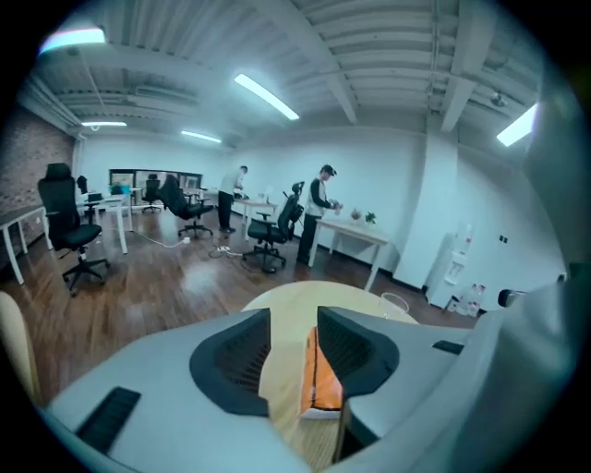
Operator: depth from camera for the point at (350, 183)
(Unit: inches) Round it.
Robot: 99 in
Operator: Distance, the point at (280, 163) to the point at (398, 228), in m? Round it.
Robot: 3.10 m
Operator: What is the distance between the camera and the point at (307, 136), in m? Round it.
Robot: 2.87 m
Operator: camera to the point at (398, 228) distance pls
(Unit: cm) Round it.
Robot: 213 cm
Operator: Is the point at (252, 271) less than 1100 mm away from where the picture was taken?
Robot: no
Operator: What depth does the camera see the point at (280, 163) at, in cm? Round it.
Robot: 343 cm
